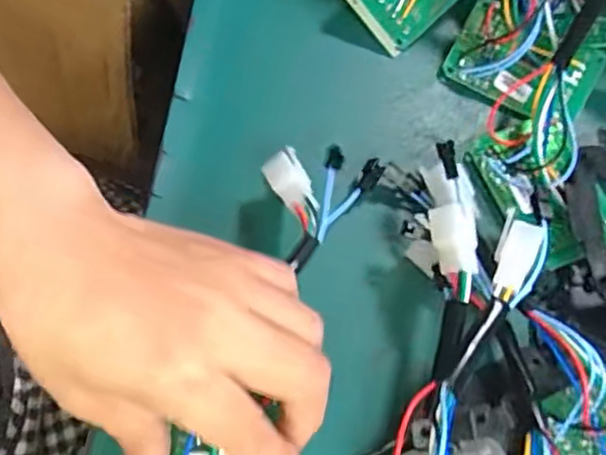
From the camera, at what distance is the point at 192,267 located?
0.205 metres

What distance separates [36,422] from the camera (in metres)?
0.361

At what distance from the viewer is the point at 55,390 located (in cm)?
20.0

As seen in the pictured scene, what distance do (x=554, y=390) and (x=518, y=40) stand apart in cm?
17.8

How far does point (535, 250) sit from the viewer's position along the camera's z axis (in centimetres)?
27.6

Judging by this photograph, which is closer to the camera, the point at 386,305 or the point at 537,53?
the point at 386,305

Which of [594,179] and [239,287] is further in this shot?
[594,179]

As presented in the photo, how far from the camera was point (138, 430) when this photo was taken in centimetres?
21.3

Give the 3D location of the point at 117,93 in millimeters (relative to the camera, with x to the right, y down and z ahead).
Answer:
(-160, -115, 518)

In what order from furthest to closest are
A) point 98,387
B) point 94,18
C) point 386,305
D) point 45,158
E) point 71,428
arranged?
point 94,18 > point 71,428 > point 386,305 > point 45,158 > point 98,387

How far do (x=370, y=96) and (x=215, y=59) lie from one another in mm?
87

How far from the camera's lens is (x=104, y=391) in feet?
0.625

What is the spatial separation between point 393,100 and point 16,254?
22.0 centimetres

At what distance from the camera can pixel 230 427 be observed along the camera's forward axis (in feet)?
0.641

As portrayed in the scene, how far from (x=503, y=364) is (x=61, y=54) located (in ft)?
1.349

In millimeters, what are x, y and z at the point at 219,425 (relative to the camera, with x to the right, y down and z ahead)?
(-27, 63, 193)

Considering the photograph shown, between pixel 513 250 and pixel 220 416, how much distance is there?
6.01 inches

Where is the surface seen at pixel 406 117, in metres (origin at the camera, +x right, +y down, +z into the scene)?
(0.055, -0.059, 0.339)

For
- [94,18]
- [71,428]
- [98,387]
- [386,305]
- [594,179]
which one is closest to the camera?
[98,387]

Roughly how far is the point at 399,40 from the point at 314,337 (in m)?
0.199

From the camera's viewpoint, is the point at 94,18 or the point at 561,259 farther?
the point at 94,18

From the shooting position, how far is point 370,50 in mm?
346

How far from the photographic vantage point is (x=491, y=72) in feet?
1.112
